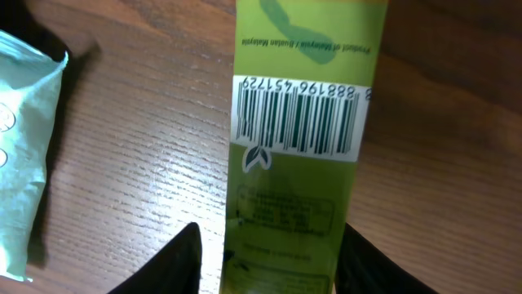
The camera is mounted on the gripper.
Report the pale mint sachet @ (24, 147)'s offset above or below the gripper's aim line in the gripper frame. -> 2.1 cm up.
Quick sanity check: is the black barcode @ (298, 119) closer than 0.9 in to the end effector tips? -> No.
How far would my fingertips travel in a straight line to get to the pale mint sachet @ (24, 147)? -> Around 11.3 cm.
